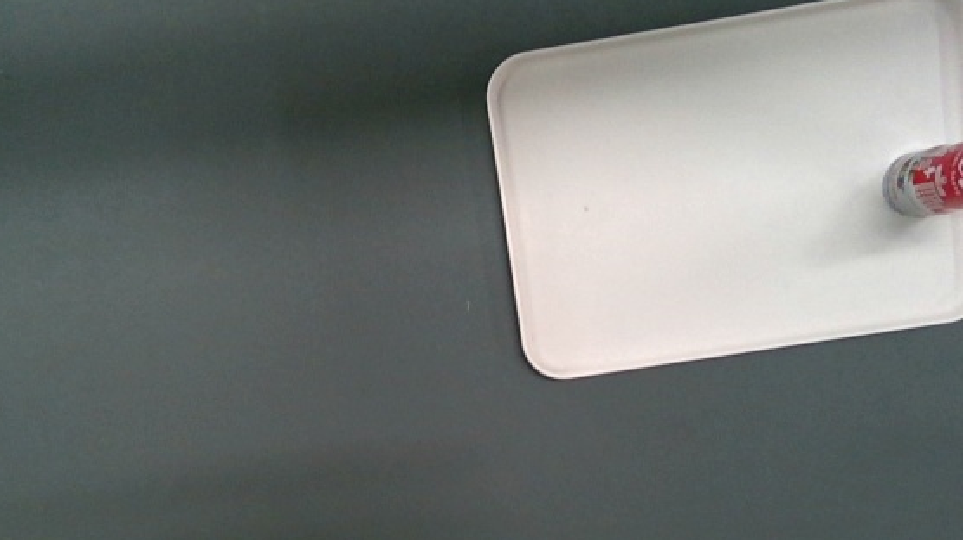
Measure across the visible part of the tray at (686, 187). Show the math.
True size ≈ 26.6 cm
Edge pixels: (719, 19), (768, 347)
Apparent size = √((768 - 719)² + (347 - 19)²) = 332 px
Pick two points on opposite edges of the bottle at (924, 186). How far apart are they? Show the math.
True size ≈ 4.8 cm
Edge pixels: (920, 152), (929, 215)
Apparent size = √((929 - 920)² + (215 - 152)²) = 64 px
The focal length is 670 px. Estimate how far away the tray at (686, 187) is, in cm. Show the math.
Depth = focal length × true size / apparent size = 670 × 26.6 / 332 = 53.7 cm
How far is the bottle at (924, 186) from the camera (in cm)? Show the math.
Depth = focal length × true size / apparent size = 670 × 4.8 / 64 = 50.2 cm
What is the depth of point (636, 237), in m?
0.543
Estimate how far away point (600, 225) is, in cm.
54.3
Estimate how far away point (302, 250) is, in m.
0.556
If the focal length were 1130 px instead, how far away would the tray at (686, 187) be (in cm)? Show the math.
Depth = focal length × true size / apparent size = 1130 × 26.6 / 332 = 90.5 cm
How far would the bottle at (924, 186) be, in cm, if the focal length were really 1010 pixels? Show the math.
Depth = focal length × true size / apparent size = 1010 × 4.8 / 64 = 75.8 cm
